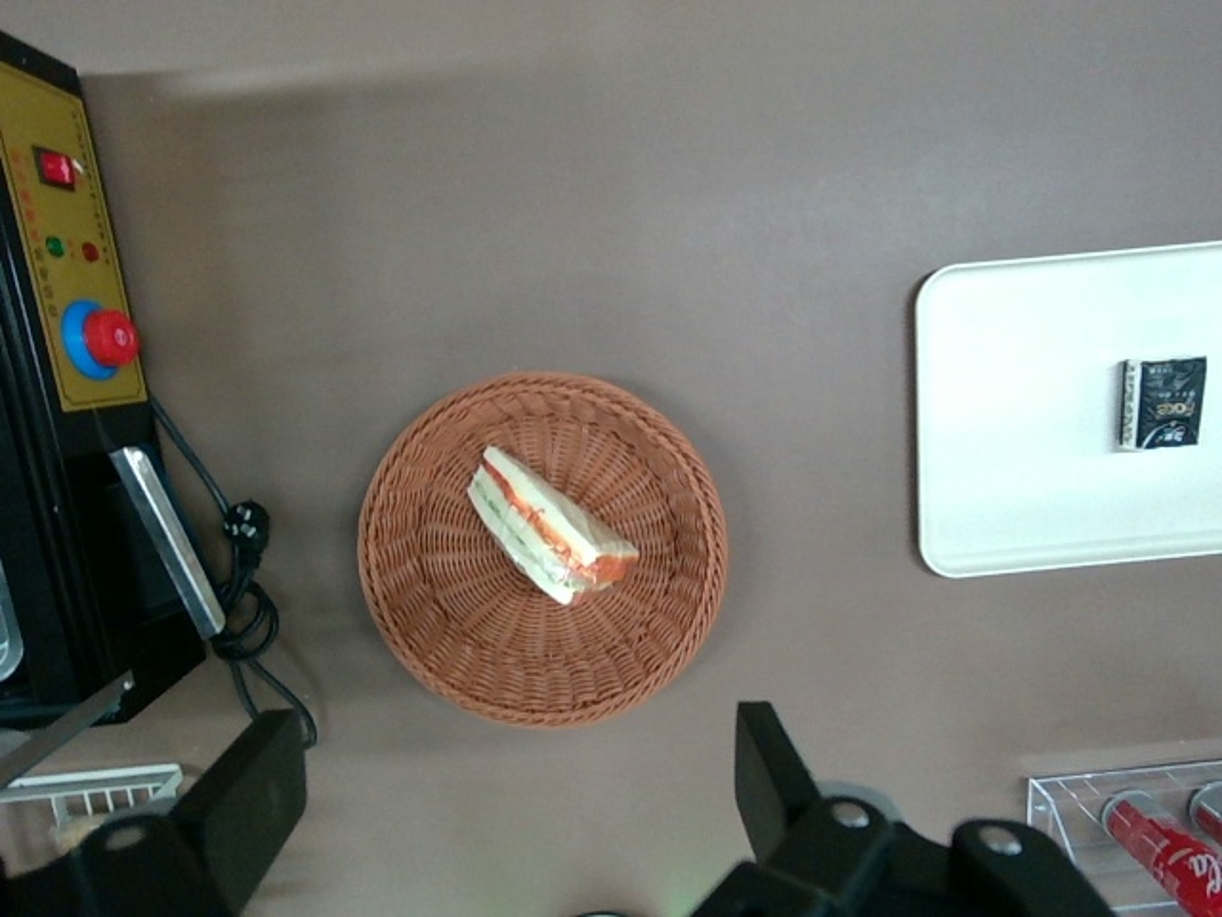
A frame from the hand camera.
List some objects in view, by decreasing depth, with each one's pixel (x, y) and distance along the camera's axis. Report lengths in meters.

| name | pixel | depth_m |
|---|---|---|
| white plastic basket | [41, 816] | 0.682 |
| white tray | [1020, 467] | 0.632 |
| round wicker basket | [438, 587] | 0.631 |
| red soda can | [1190, 870] | 0.607 |
| small black packet | [1161, 400] | 0.599 |
| wrapped sandwich | [566, 551] | 0.517 |

